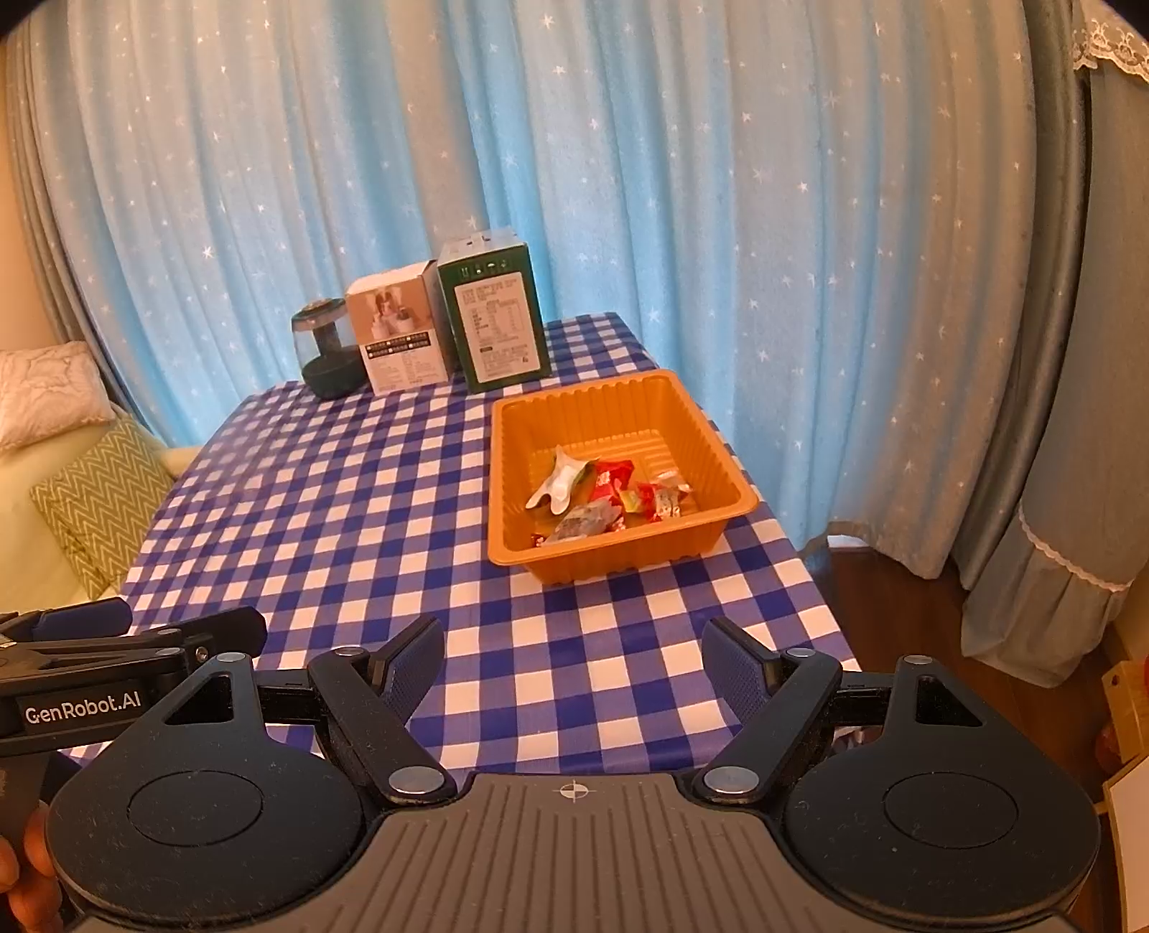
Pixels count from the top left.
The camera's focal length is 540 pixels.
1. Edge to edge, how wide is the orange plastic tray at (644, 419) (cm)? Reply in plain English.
The orange plastic tray at (644, 419) has a width of 21.5 cm.
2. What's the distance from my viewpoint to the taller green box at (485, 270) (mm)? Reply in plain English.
The range from the camera to the taller green box at (485, 270) is 676 mm.
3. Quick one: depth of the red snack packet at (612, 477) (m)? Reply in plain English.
From where the picture was taken, the red snack packet at (612, 477) is about 0.519 m away.
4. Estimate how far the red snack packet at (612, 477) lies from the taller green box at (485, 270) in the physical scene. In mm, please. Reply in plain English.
distance from the taller green box at (485, 270) to the red snack packet at (612, 477) is roughly 363 mm
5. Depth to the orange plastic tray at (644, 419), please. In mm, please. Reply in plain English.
The orange plastic tray at (644, 419) sits 625 mm from the camera.
